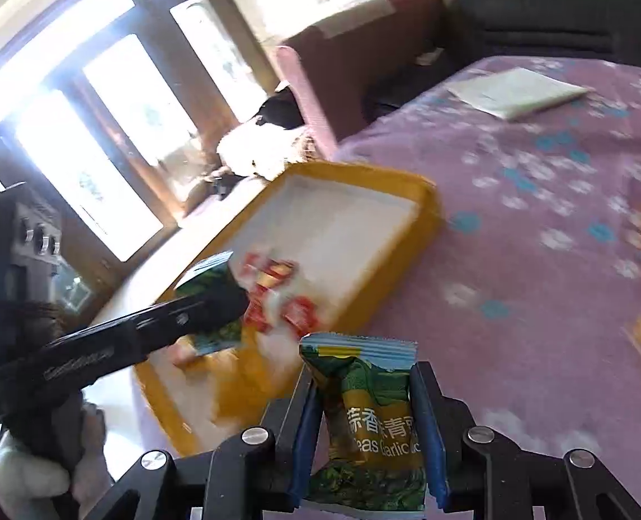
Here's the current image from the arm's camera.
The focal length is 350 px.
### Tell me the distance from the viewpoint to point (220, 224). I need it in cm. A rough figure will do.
Estimated at 253 cm.

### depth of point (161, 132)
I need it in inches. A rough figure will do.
Around 108 in.

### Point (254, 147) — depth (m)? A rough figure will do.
Roughly 2.21 m from the viewpoint.

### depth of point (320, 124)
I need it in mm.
The depth is 1454 mm.

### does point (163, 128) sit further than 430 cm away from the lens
No

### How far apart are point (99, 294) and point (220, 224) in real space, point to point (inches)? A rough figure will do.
roughly 59 in

